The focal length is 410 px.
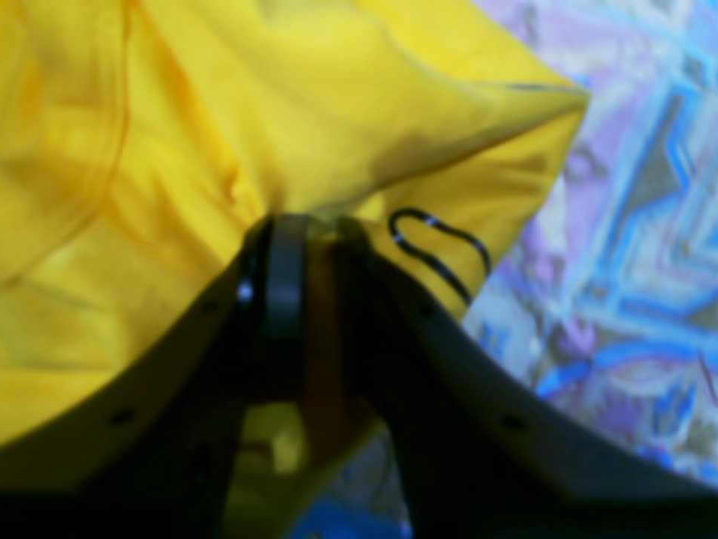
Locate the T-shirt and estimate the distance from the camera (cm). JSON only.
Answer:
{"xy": [60, 224], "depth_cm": 10.8}

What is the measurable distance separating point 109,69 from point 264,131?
0.046 meters

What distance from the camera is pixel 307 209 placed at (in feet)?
0.372

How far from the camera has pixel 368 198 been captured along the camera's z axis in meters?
0.116

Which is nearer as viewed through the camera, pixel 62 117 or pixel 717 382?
pixel 62 117

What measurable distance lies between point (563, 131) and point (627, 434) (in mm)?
96

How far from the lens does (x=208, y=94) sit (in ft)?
0.356

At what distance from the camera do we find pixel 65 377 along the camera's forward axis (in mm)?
112

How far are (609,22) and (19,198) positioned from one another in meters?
0.175

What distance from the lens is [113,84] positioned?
0.106 m

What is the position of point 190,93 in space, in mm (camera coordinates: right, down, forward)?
(-47, -49, 108)

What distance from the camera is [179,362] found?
0.218 feet

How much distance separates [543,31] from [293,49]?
0.071 meters

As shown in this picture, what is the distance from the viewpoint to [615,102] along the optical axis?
4.94 inches

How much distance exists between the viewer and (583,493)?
0.152ft

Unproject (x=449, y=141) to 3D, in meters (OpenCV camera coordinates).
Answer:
(0.023, -0.034, 0.113)

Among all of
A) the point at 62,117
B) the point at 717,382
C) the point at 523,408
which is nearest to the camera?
the point at 523,408

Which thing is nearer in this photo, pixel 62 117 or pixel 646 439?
pixel 62 117
